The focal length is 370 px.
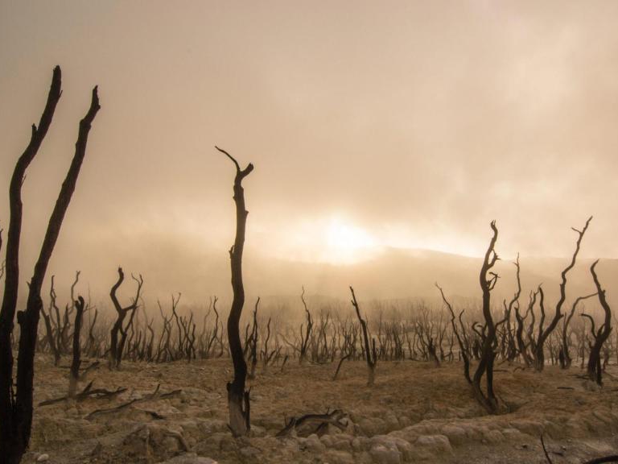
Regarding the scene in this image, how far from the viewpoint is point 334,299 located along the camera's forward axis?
222 ft

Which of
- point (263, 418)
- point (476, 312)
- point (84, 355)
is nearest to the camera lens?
point (263, 418)

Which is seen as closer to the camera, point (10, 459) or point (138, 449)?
point (10, 459)

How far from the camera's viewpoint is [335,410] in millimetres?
5660

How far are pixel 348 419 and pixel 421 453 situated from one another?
5.82 ft

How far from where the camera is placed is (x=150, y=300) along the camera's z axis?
7800 cm

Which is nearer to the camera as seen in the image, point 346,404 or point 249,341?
point 346,404

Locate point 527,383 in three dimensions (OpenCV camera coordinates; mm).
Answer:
(4721, 3270, 7552)

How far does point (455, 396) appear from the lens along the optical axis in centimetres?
695

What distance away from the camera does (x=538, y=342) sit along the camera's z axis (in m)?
9.67

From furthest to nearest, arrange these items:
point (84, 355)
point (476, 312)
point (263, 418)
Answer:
point (476, 312)
point (84, 355)
point (263, 418)

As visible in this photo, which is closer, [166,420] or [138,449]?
[138,449]

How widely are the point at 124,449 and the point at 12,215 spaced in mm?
2857

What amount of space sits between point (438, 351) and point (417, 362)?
755 cm

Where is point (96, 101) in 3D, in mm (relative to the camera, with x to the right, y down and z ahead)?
(-2288, -1420, 4252)

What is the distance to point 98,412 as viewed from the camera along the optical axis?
5.75 metres

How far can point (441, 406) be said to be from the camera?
21.2 ft

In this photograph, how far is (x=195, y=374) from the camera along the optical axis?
10202mm

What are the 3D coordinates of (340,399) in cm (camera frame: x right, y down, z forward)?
(64, 322, 705)

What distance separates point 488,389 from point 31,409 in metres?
6.74

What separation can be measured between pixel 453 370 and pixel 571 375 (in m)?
2.81

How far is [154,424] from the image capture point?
16.2 feet

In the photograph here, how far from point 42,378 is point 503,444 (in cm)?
869
